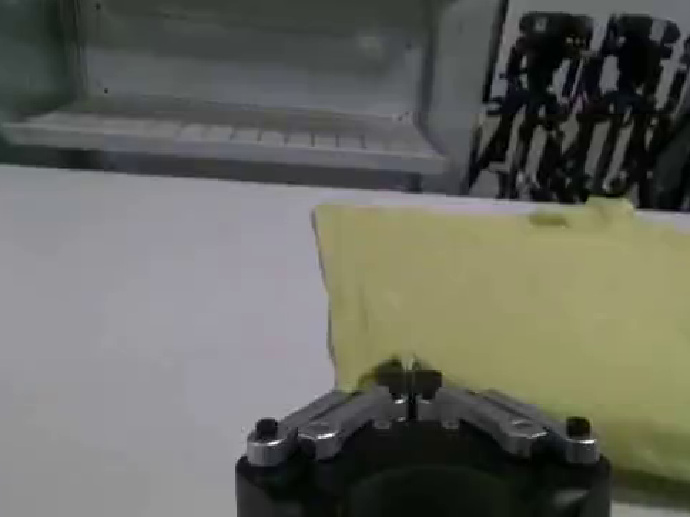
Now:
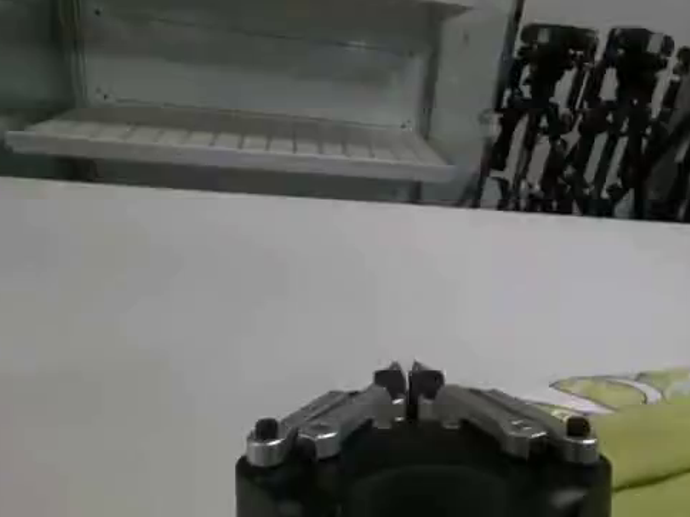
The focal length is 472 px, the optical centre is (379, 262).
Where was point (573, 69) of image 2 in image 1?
[571, 58]
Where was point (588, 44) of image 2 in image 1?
[585, 32]
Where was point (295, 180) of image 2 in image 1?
[294, 172]
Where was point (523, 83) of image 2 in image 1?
[522, 73]
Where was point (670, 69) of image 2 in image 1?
[676, 57]
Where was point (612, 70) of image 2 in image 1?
[612, 59]
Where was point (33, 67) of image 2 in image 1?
[34, 62]
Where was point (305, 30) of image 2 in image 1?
[303, 23]
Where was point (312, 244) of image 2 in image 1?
[275, 228]
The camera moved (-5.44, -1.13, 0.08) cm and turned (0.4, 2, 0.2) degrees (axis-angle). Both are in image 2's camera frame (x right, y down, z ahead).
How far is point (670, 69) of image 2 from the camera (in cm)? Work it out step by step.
In image 1: (676, 57)
Lens distortion: small
Without the rotation = (676, 57) rotated by (-0.4, -2, -0.2) degrees = (652, 64)
Shift in x = 652 − 670 = -18 px
Pixels from centre = 652 − 379 = 273 px
Depth = (focal length × move right − pixels from centre × move ahead) ÷ shift = (472 × (-5.44) − 273 × 0.08) ÷ (-18) = (-2567.68 − 21.84) ÷ (-18) = -2589.52 ÷ (-18) = 143.9 cm
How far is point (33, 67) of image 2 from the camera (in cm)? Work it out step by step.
In image 1: (34, 62)
Lens distortion: small
Without the rotation = (34, 62) rotated by (-0.4, -2, -0.2) degrees = (8, 62)
Shift in x = 8 − 33 = -25 px
Pixels from centre = 8 − 379 = -371 px
Depth = (focal length × move right − pixels from centre × move ahead) ÷ shift = (472 × (-5.44) − (-371) × 0.08) ÷ (-25) = (-2567.68 − (-29.68)) ÷ (-25) = -2538 ÷ (-25) = 101.5 cm
